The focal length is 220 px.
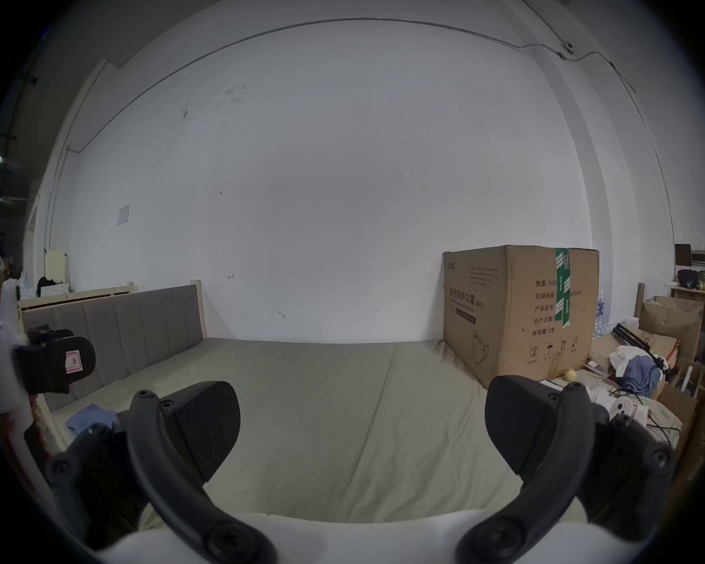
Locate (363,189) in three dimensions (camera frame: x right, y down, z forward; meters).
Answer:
(0.058, -0.512, 1.152)

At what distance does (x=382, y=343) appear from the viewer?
1.177 metres

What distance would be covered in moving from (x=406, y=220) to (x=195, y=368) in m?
1.296

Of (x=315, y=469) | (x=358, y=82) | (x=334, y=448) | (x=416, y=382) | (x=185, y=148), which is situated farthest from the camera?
(x=185, y=148)

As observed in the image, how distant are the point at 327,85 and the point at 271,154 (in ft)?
2.088

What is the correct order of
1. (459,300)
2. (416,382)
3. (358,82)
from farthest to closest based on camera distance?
(358,82) > (459,300) > (416,382)

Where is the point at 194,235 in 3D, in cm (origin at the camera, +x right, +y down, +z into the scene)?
(-106.4, -30.2, 122.7)

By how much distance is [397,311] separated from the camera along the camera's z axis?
1.196 meters

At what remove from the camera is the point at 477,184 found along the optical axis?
1098mm

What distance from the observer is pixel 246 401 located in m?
0.614

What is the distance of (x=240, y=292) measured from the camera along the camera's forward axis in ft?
4.063

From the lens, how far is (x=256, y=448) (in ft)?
1.346

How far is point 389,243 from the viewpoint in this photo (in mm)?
1170

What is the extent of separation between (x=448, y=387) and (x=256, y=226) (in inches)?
49.57

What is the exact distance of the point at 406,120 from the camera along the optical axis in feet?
3.579

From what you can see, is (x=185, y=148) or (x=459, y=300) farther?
(x=185, y=148)

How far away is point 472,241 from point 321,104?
1.277 m

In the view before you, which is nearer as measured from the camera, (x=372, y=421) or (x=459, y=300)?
(x=372, y=421)

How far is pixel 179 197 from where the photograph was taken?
1213 mm

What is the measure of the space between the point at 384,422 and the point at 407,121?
59.05 inches

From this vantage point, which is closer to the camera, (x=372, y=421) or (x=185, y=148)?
(x=372, y=421)

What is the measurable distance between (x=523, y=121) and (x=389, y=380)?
6.270 ft

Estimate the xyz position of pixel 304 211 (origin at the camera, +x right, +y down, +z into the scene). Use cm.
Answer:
(-27.0, -39.6, 118.0)
